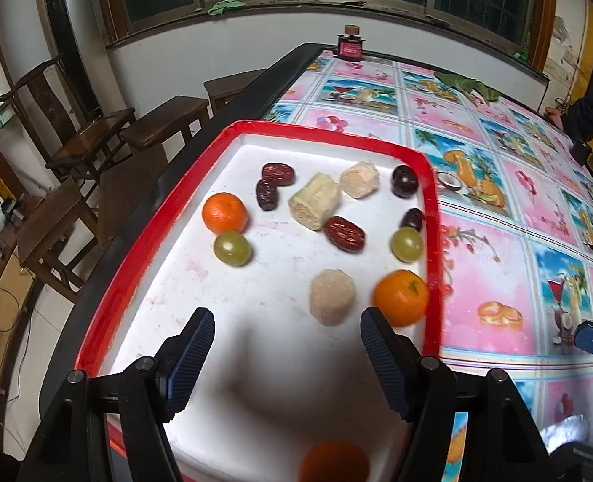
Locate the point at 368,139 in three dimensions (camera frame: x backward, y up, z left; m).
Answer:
(-0.232, 0.098, -0.070)

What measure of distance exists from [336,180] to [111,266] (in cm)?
22.0

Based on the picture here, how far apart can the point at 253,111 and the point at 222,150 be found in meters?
0.122

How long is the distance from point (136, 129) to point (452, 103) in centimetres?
113.0

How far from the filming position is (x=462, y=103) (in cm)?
38.6

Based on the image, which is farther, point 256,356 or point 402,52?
point 402,52

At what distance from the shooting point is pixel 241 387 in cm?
13.5

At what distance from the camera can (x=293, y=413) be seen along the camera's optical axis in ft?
0.416

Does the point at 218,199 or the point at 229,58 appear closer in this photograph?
the point at 218,199

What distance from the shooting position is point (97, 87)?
106.1cm

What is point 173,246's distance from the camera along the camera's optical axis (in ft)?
0.640

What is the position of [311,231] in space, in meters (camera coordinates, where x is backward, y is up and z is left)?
(-0.200, 0.008, -0.011)

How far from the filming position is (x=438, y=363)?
0.070 metres

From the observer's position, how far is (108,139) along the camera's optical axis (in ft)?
3.031

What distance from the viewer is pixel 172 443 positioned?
11.0 centimetres

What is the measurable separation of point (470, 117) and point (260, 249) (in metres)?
0.438

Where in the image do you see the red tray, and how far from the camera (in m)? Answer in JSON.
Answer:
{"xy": [131, 257], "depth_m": 0.156}

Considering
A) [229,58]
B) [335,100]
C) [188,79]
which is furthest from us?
[188,79]

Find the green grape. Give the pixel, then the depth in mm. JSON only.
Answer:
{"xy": [232, 247], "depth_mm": 170}
